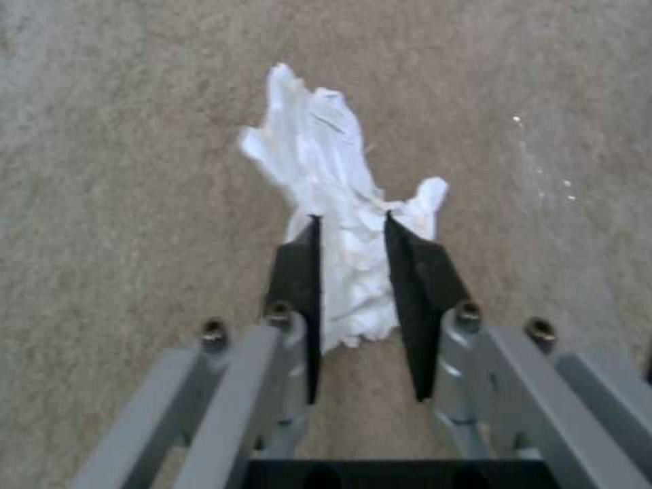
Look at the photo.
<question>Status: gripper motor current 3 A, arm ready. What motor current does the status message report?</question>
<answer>The status message reports a gripper motor current of 3 A.</answer>
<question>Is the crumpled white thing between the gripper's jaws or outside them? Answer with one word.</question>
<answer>Between</answer>
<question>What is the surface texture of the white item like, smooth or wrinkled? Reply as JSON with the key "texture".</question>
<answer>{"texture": "wrinkled"}</answer>
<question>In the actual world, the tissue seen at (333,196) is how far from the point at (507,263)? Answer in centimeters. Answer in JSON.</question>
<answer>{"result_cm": 9.9}</answer>
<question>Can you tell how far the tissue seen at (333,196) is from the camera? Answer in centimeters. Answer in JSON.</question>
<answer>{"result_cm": 16.8}</answer>
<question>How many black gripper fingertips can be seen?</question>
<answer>There are two black gripper fingertips.</answer>
